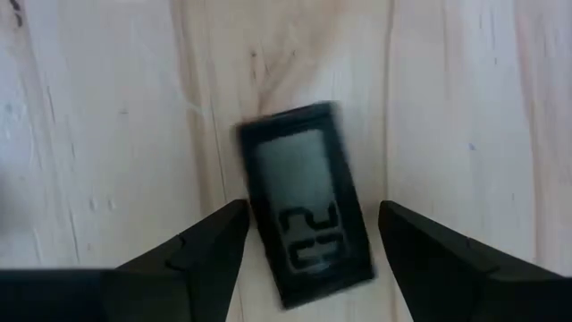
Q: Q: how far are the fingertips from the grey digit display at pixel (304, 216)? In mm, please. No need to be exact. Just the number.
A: 14
